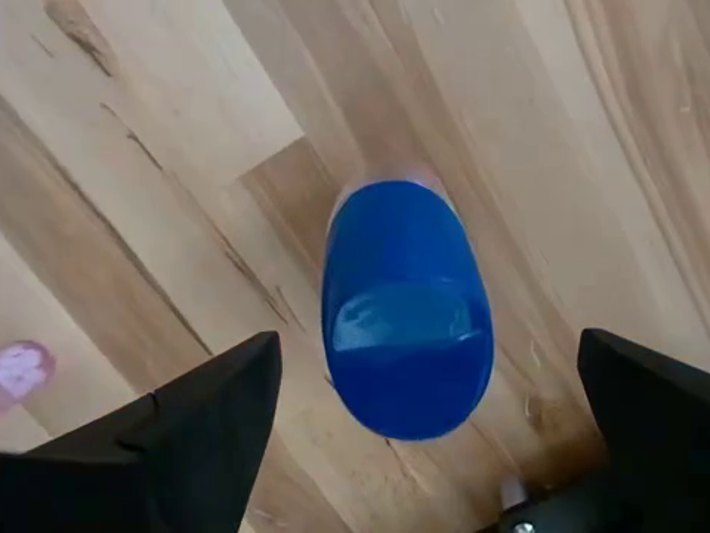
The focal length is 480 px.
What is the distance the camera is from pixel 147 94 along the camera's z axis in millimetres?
190

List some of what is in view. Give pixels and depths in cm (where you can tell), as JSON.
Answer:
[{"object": "larger blue-capped medicine bottle", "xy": [406, 317]}, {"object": "pink-capped bottle", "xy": [12, 372], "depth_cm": 23.6}]

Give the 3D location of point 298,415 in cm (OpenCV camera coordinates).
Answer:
(-2.7, 7.2, 23.5)

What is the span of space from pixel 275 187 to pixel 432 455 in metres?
0.152

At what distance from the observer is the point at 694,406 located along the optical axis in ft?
0.222

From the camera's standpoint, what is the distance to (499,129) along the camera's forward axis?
184mm

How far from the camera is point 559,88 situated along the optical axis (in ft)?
0.583

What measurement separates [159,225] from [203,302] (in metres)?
0.038

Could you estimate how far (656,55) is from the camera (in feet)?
0.561

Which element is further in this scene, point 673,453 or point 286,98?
point 286,98

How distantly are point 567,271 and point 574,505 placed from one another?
0.117m

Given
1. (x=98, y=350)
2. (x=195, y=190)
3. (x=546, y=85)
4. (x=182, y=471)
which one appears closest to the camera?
(x=182, y=471)

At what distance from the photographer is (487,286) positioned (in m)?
0.207

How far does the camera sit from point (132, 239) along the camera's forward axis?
8.29 inches

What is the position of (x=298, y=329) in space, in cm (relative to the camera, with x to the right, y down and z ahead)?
(-2.5, 2.9, 22.0)

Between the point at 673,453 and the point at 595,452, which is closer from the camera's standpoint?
the point at 673,453

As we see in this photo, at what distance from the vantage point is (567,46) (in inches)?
6.80

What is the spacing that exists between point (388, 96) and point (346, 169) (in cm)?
3.2
